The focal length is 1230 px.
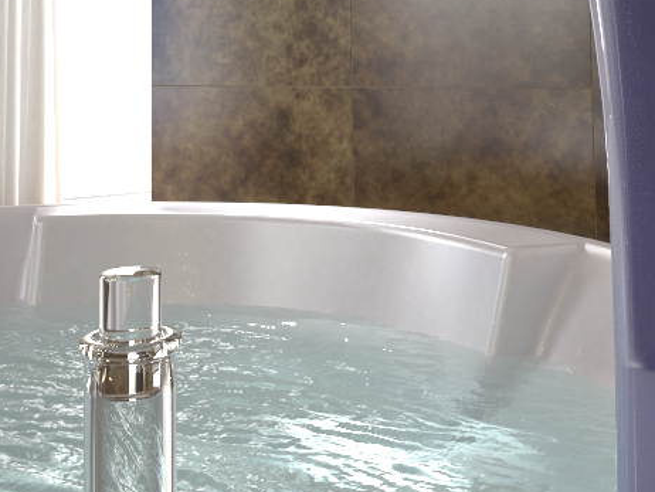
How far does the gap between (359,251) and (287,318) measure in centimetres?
14

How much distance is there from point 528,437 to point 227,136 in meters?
1.88

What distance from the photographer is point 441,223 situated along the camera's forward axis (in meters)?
1.83

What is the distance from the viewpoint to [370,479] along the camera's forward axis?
3.98ft

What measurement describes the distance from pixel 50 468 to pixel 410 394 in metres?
0.41

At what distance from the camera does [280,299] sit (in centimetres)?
194

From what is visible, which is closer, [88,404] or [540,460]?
[88,404]

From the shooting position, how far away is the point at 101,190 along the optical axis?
4.20 m

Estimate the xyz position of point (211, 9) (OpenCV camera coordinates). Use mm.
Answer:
(-292, -581, 3044)

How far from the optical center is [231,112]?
10.0 feet

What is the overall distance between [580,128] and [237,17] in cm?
92

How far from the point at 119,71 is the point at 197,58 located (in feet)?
3.38

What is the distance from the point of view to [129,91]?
4078 millimetres

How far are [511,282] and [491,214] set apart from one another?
1142 mm

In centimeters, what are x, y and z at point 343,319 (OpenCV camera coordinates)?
(3, 10, 185)

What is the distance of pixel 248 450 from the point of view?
1317 millimetres

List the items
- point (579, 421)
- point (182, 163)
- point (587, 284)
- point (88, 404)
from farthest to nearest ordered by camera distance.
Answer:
point (182, 163) → point (587, 284) → point (579, 421) → point (88, 404)

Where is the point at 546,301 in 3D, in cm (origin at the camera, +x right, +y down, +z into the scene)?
(28, 7, 163)

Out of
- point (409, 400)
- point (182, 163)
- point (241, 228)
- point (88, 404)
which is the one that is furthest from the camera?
point (182, 163)

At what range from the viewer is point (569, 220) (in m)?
2.66

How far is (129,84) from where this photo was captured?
408 centimetres

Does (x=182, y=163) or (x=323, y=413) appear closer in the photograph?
(x=323, y=413)

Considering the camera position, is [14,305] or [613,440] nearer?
[613,440]
